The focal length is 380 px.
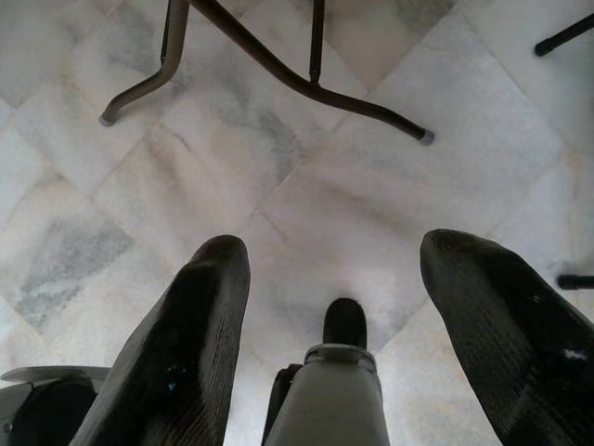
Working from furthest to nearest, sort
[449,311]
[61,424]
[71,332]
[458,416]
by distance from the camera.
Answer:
[71,332] > [458,416] > [61,424] > [449,311]

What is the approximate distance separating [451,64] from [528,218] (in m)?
0.299

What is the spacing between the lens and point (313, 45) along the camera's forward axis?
55.2 centimetres

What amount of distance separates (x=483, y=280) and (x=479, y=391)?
0.025 m

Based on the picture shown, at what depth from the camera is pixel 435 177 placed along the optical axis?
637 millimetres

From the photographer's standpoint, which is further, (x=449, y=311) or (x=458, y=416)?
(x=458, y=416)

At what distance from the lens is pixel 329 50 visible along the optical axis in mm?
695

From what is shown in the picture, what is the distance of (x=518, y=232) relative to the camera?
0.610 m

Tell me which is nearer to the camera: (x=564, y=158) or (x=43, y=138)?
(x=564, y=158)

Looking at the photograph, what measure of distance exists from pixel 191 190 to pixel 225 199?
0.067 metres

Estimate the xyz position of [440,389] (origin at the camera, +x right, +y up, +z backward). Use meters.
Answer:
(0.226, -0.265, -0.588)

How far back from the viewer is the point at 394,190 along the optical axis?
0.641 meters

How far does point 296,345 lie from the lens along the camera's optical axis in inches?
24.52

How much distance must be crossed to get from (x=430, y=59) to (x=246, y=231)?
45.2 cm

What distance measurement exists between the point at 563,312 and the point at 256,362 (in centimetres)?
61.7

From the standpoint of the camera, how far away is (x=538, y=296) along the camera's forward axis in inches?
2.50

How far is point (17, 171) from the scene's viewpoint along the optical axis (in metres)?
0.753

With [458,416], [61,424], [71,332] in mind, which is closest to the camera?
[61,424]

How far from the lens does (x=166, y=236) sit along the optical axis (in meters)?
0.684

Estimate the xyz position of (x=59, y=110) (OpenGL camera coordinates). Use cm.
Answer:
(-49.0, 23.0, -76.9)

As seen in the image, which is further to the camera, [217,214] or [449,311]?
[217,214]

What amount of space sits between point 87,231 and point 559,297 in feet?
2.561

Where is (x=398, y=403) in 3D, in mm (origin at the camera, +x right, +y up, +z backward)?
(161, -289, -592)
